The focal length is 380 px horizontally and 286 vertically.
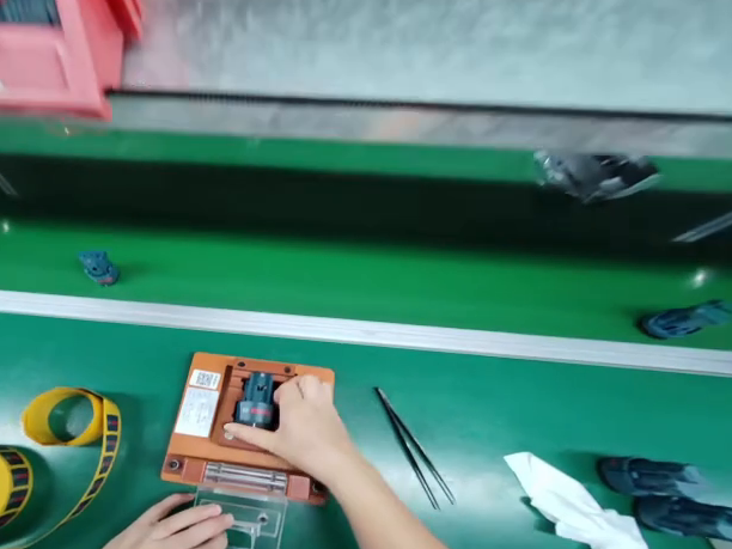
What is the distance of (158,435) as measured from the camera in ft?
1.281

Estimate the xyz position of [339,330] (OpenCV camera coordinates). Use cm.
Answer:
(-3.4, 10.0, 52.9)

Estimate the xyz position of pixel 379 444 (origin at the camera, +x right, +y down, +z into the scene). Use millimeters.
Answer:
(19, 278, 477)

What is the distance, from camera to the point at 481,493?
484 millimetres

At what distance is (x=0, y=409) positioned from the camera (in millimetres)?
337

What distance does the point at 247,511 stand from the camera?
1.124ft

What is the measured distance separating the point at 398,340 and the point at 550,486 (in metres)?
0.262

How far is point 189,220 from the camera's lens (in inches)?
43.26

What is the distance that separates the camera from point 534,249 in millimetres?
1418

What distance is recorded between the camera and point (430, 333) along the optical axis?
55.3cm

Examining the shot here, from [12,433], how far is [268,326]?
0.383 meters

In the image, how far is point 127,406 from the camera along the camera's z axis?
39.5 cm

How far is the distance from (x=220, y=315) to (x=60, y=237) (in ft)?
2.875

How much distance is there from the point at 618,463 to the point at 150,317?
0.592m

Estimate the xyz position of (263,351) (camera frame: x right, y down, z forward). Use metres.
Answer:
(-0.126, 0.132, 0.480)

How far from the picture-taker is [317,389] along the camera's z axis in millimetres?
403

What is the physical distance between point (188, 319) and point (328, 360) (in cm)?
20.1
